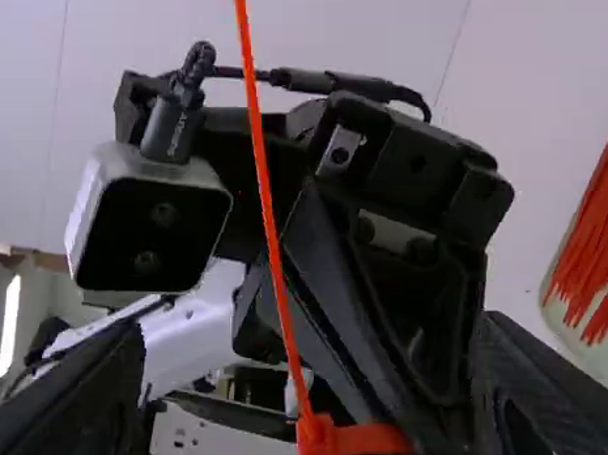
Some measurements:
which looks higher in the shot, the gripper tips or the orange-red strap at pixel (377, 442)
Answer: The gripper tips.
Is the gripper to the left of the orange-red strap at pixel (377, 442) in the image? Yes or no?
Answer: Yes.
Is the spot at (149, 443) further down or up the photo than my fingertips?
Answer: Down.
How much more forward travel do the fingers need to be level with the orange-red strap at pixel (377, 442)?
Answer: 7 millimetres.
